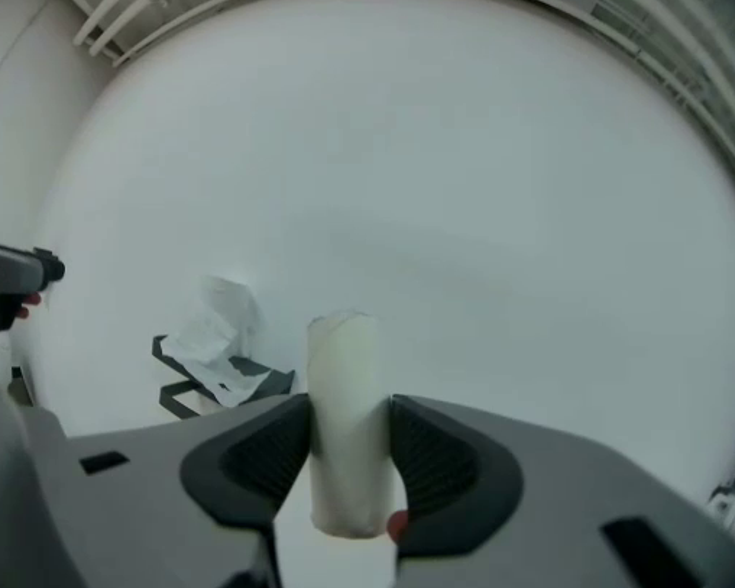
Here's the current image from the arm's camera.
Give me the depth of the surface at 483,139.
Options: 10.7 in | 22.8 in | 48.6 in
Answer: 10.7 in
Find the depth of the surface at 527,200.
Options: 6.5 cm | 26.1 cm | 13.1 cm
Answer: 26.1 cm
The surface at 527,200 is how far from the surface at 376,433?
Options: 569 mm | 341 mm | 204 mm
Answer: 341 mm
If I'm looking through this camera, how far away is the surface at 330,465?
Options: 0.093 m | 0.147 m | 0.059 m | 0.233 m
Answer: 0.093 m
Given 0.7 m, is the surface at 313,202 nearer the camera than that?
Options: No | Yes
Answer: Yes
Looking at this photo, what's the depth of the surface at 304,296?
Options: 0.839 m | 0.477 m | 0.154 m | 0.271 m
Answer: 0.271 m
